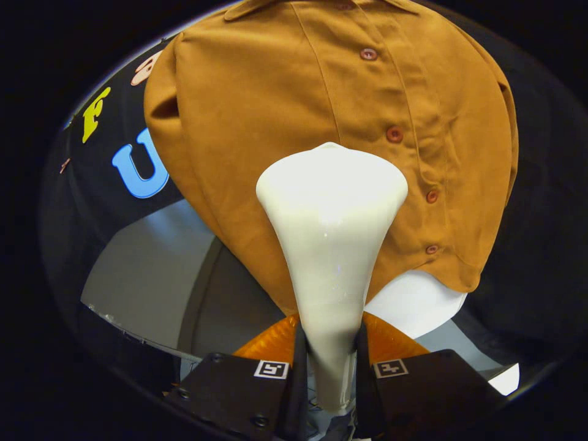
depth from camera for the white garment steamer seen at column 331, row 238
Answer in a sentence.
The depth of the white garment steamer seen at column 331, row 238 is 112 mm.

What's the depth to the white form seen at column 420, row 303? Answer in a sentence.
The distance from the camera to the white form seen at column 420, row 303 is 264 mm.

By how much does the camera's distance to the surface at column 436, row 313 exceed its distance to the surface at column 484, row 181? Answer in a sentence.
Depth-wise, the surface at column 436, row 313 exceeds the surface at column 484, row 181 by 137 mm.

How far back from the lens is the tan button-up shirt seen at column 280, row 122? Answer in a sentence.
The camera is separated from the tan button-up shirt seen at column 280, row 122 by 147 mm.

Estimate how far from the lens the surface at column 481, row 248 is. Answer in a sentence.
The estimated depth of the surface at column 481, row 248 from the camera is 183 mm.

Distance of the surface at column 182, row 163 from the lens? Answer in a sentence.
The range from the camera to the surface at column 182, row 163 is 164 mm.

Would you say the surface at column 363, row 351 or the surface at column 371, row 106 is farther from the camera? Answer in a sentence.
Of the surface at column 363, row 351 and the surface at column 371, row 106, the one sitting further away is the surface at column 371, row 106.

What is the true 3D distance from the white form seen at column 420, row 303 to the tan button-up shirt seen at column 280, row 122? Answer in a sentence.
The real-world distance between the white form seen at column 420, row 303 and the tan button-up shirt seen at column 280, row 122 is approximately 360 mm.

